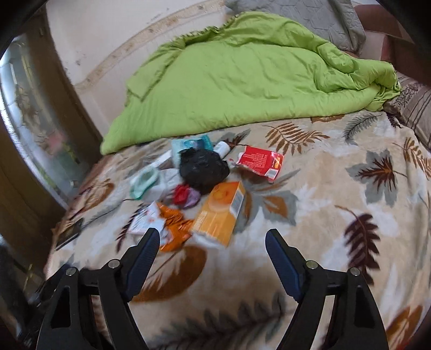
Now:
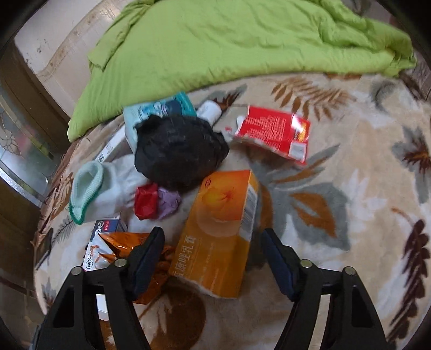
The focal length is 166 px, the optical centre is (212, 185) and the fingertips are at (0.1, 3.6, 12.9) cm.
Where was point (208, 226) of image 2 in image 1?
[214, 207]
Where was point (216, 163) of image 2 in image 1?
[222, 176]
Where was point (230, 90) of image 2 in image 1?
[238, 133]
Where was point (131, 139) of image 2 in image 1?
[175, 159]
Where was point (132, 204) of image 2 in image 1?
[170, 196]
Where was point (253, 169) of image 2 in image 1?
[243, 183]
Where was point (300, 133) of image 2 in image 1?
[275, 163]
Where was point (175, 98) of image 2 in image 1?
[201, 138]
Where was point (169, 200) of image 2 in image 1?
[194, 194]
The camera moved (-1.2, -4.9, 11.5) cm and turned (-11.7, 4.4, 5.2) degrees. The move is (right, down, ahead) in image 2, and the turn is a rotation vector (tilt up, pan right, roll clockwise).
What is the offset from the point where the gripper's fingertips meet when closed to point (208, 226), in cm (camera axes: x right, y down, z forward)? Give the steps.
In image 1: (214, 207)
Lens distortion: small
Without the rotation = (214, 207) rotated by (11.7, -4.4, -5.2) degrees = (202, 173)
Shift in y = 173 − 226 = -53 px
Pixels from centre = 173 − 185 = -12 px
Depth = (focal length × move down − pixels from centre × move ahead) ÷ shift = (166 × (-4.9) − (-12) × 11.5) ÷ (-53) = (-813.4 − (-138)) ÷ (-53) = -675.4 ÷ (-53) = 12.7 cm
Right of the camera = (x − centre x) × depth ÷ focal length = (208 − 212) × 12.7 ÷ 166 = -0.3 cm
Down from the camera = (y − centre y) × depth ÷ focal length = (226 − 185) × 12.7 ÷ 166 = 3.1 cm
Offset = (right, down, depth) − fingertips = (-0.3, 3.1, 12.7) − (0.1, 3.6, 12.9) = (-0.4, -0.5, -0.2) cm
If I closed now, would that point be between the fingertips? yes
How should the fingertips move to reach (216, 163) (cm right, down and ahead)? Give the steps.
In image 1: (222, 176)
Lens distortion: small
Without the rotation = (222, 176) rotated by (11.7, -4.4, -5.2) degrees = (207, 141)
Shift in y = 141 − 163 = -22 px
Pixels from centre = 141 − 185 = -44 px
Depth = (focal length × move down − pixels from centre × move ahead) ÷ shift = (166 × (-4.9) − (-44) × 11.5) ÷ (-22) = (-813.4 − (-506)) ÷ (-22) = -307.4 ÷ (-22) = 14.0 cm
Right of the camera ≈ 0.4 cm
Down from the camera ≈ -2.0 cm
Offset = (right, down, depth) − fingertips = (0.4, -2.0, 14.0) − (0.1, 3.6, 12.9) = (0.3, -5.6, 1.1) cm
If I closed now, would that point be between the fingertips? no
